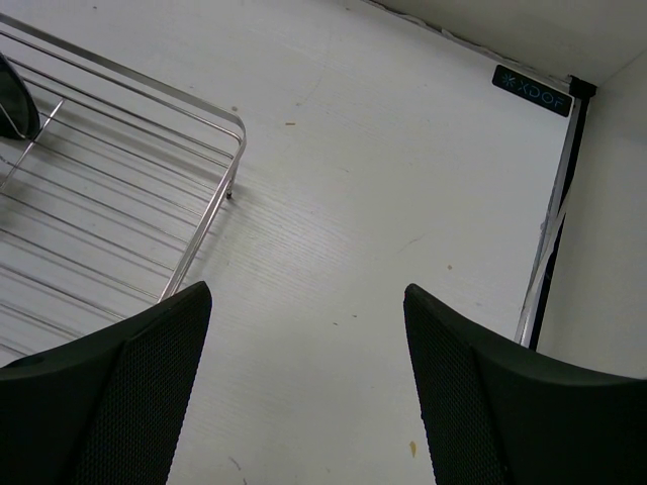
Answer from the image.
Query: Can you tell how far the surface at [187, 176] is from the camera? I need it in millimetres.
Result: about 413 mm
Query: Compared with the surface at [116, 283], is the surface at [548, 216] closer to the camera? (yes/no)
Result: no
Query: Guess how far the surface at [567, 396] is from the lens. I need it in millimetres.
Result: about 50 mm
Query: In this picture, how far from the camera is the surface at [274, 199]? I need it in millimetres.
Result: about 437 mm
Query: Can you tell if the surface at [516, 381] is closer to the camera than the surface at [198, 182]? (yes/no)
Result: yes
